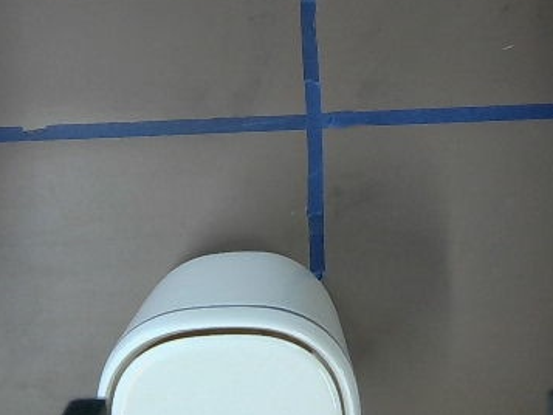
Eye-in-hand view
I'm trying to tell which is farther from the camera, pixel (67, 394) or pixel (203, 346). -> Pixel (67, 394).
Please tell me the depth of pixel (498, 96) as seen from the camera. I need it in inches. -> 17.7 inches.
Distance of pixel (439, 76) from the lens (inches)? -> 17.6 inches.
what is distance of pixel (451, 195) to the camera
I need it in inches. -> 18.4 inches.
the camera and pixel (101, 253) more than 14 inches apart? Reply YES or NO. -> YES.
From the camera, how far is pixel (307, 195) (inches)? -> 18.4 inches.
how far away is pixel (451, 195) from pixel (498, 96)
I need it in inches. -> 2.8 inches.
Pixel (101, 253) is how far from pixel (307, 195) (inches)? -> 5.6 inches.
